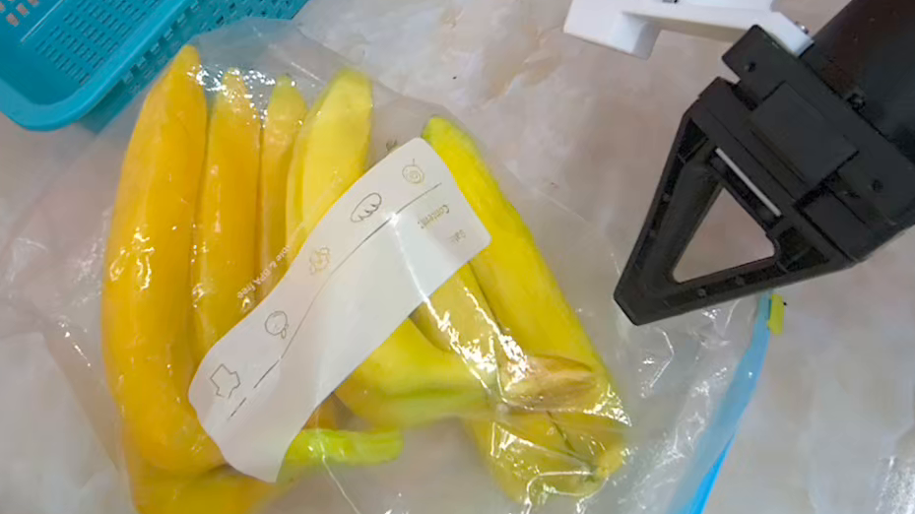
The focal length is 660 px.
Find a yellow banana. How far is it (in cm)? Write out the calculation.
Pixel: (158, 191)
Edge pixels: (148, 93), (166, 471)
Size in pixels = sqrt((166 - 148)^2 + (471 - 93)^2) = 378 px
True size ≈ 15.5 cm
Depth = focal length * true size / size in pixels = 660 * 15.5 / 378 = 27.1 cm
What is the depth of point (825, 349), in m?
0.291
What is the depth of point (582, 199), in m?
0.351
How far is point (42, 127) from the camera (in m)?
0.329
